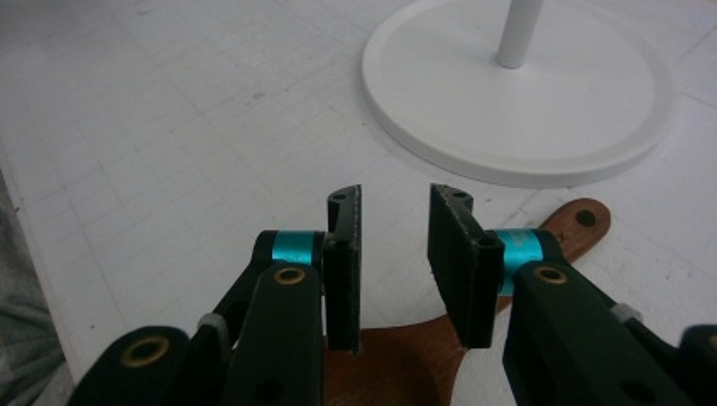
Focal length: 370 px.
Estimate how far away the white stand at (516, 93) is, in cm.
22.9
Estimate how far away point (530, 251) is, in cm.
8.0
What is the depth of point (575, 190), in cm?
20.2
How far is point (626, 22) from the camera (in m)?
0.270
